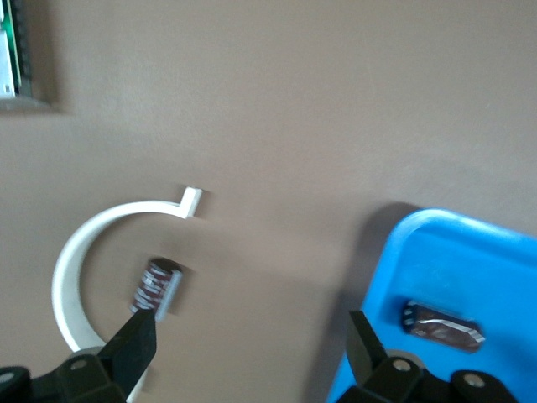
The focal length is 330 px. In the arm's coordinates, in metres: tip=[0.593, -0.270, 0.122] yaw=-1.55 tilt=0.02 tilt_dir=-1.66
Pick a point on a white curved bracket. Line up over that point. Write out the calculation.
White curved bracket: pixel (77, 331)
Where the gripper would land: (257, 261)
Gap right in the picture ≈ -0.157 m
Gap up in the picture ≈ -0.055 m
Picture right, in the arm's axes = (cos(yaw), sin(yaw)) = (cos(-1.55), sin(-1.55)) = (0.021, -1.000)
Picture up, in the arm's axes = (-sin(yaw), cos(yaw)) = (1.000, 0.021)
Move = gap right × picture right + gap up × picture up = -0.157 × (0.021, -1.000) + (-0.055) × (1.000, 0.021) = (-0.058, 0.156) m
Goal = tip + move = (0.593, -0.270) + (-0.058, 0.156) = (0.535, -0.114) m
Distance to move = √((-0.058)² + 0.156²) = 0.166 m
Lined up before the move (within 0.02 m)? 0.166 ≥ 0.02, so no
